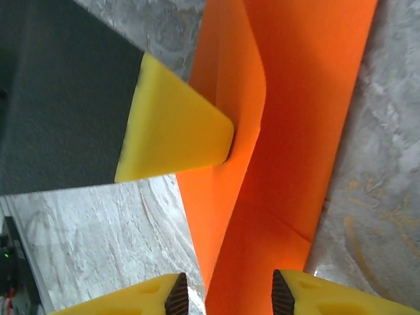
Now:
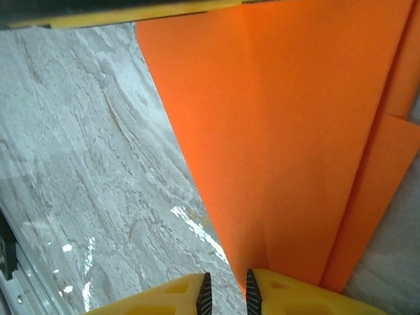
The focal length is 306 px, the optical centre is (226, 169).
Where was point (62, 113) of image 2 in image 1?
[106, 200]
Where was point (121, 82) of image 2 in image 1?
[153, 186]
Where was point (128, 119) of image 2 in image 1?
[154, 211]
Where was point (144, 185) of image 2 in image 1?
[160, 259]
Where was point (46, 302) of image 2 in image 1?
out of view
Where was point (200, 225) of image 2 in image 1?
[194, 291]
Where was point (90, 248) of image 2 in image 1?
hidden
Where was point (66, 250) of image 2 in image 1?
hidden
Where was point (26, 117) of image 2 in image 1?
[76, 198]
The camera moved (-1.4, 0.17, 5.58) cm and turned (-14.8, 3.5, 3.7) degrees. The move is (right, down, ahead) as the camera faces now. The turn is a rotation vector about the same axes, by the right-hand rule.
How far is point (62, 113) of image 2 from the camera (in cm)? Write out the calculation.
Match in image 1: (106, 200)
Lens distortion: small
Without the rotation = (106, 200) rotated by (14.8, -3.5, -3.7) degrees = (83, 129)
Shift in x = 83 - 62 = 21 px
Pixels from centre = 83 - 226 = -143 px
Depth = (focal length * move right - pixels from centre * move ahead) / shift = (306 * (-1.4) - (-143) * 5.58) / 21 = (-428.4 - (-797.94)) / 21 = 369.54 / 21 = 17.6 cm
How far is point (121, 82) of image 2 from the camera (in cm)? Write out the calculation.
Match in image 1: (153, 186)
Lens distortion: small
Without the rotation = (153, 186) rotated by (14.8, -3.5, -3.7) degrees = (130, 111)
Shift in y = 111 - 82 = 29 px
Pixels from centre = 111 - 169 = -58 px
Depth = (focal length * move down - pixels from centre * move ahead) / shift = (306 * 0.17 - (-58) * 5.58) / 29 = (52.02 - (-323.64)) / 29 = 375.66 / 29 = 13.0 cm
